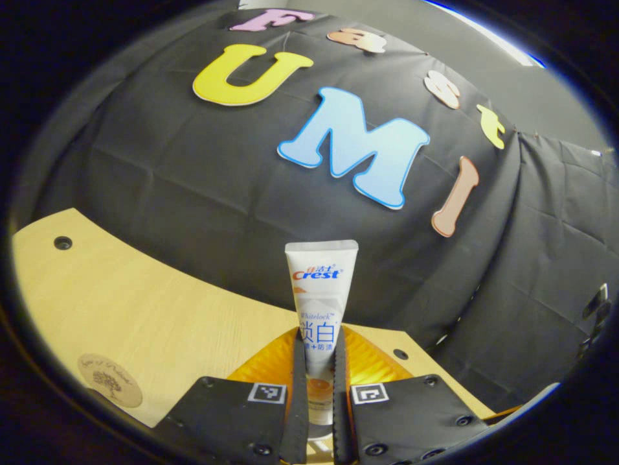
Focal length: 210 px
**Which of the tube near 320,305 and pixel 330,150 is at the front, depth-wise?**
Should be the tube near 320,305.

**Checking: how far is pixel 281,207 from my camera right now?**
It's 611 millimeters away.

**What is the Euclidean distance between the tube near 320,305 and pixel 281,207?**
About 539 millimeters.

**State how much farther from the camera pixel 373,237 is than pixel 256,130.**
Depth difference is 107 millimeters.

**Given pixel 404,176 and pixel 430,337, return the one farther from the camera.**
That would be pixel 430,337.

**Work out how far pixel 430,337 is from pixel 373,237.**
Around 753 millimeters.

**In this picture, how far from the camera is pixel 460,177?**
The camera is 658 millimeters from pixel 460,177.

